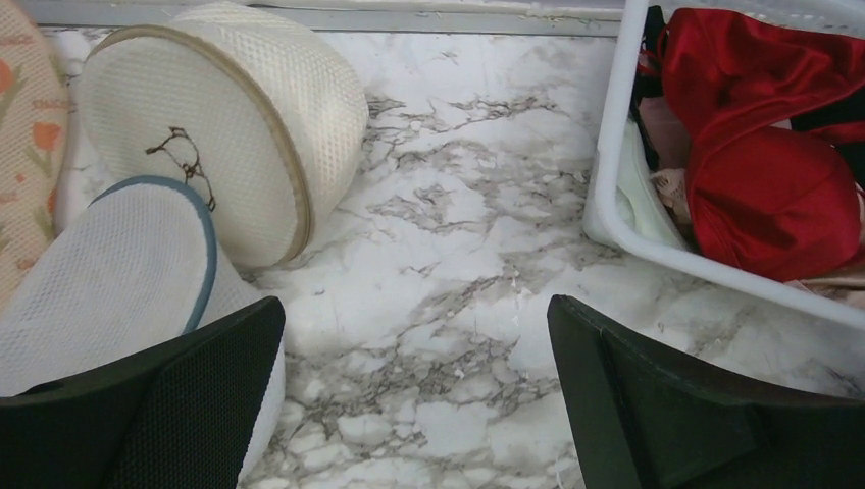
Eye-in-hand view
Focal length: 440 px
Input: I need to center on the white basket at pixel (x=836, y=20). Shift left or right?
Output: Right
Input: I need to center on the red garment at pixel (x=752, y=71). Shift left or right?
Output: Right
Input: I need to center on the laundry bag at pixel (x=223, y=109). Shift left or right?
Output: Left
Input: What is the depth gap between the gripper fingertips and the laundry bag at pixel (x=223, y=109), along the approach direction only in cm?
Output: Approximately 14.3 centimeters
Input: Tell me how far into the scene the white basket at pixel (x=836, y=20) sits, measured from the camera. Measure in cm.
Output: Approximately 35.8 centimeters
